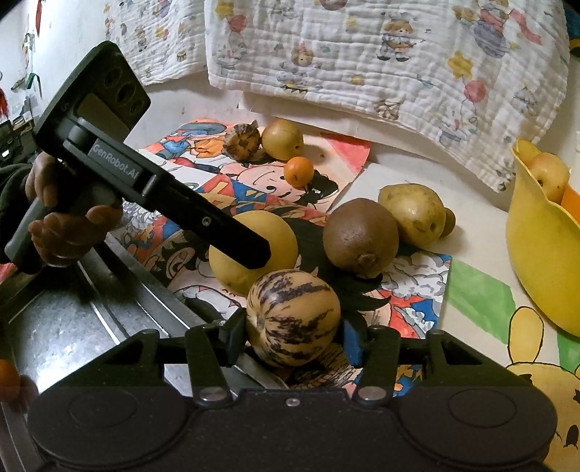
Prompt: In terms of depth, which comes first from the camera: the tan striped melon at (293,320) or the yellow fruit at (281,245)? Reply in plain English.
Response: The tan striped melon is in front.

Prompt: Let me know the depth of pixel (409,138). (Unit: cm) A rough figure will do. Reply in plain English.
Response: Maybe 29 centimetres.

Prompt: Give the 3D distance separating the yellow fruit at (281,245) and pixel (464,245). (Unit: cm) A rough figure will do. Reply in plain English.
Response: 18 centimetres or so.

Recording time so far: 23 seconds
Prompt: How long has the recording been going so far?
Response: The recording has been going for 23 seconds.

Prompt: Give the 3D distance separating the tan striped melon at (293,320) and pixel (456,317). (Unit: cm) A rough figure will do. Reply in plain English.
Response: About 13 centimetres, straight-line.

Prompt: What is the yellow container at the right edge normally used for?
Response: It is normally used for holding things such as fruit.

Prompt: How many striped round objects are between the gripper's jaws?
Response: Just one

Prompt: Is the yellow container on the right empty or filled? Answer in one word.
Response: Filled

